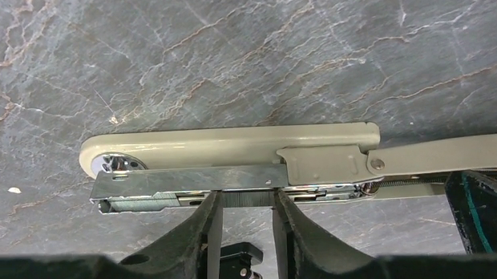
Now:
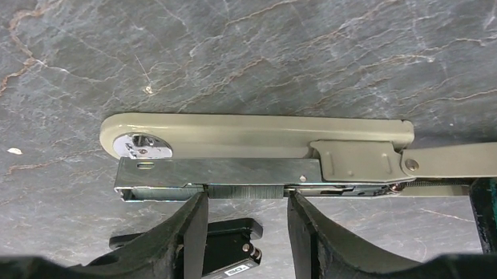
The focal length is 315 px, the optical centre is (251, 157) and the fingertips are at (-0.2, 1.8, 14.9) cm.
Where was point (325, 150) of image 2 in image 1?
[291, 156]
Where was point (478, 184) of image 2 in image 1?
[452, 180]
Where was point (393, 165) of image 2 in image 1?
[359, 166]
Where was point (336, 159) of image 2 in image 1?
[301, 164]
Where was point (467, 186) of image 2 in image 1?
[443, 183]
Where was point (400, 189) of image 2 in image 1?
[374, 191]
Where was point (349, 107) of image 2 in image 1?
[302, 117]
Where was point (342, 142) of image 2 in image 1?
[307, 148]
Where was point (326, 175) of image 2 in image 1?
[292, 180]
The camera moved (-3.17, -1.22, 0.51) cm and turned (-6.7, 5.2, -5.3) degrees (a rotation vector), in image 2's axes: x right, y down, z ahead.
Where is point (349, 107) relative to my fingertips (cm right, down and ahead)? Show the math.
Same point in image 1: (302, 117)
Lens distortion: small
With the camera's turn undone = (302, 117) rotated by (6.7, -5.2, 5.3) degrees = (279, 83)
Parallax in x = 279 - 349 = -70 px
Pixels from centre = 279 - 251 = 28 px
Depth = (focal length × move right - pixels from centre × move ahead) / parallax = (315 × (-3.17) - 28 × 0.51) / (-70) = (-998.55 - 14.28) / (-70) = -1012.83 / (-70) = 14.5 cm
Right of the camera = (x - centre x) × depth / focal length = (349 - 251) × 14.5 / 315 = 4.5 cm
Down from the camera = (y - centre y) × depth / focal length = (107 - 157) × 14.5 / 315 = -2.3 cm
Offset = (right, down, depth) - fingertips = (4.5, -2.3, 14.5) - (-0.2, 1.8, 14.9) = (4.7, -4.1, -0.4) cm
Between the fingers? no
